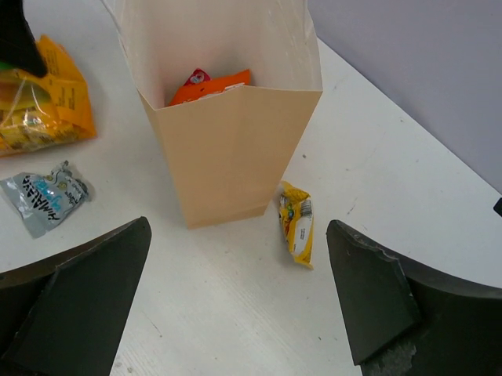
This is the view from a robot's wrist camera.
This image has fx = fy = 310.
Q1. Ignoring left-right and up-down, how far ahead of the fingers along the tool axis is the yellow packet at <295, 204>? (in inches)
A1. Looks like 7.2 in.

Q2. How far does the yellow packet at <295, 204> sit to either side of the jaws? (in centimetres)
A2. Probably 6.7 cm to the right.

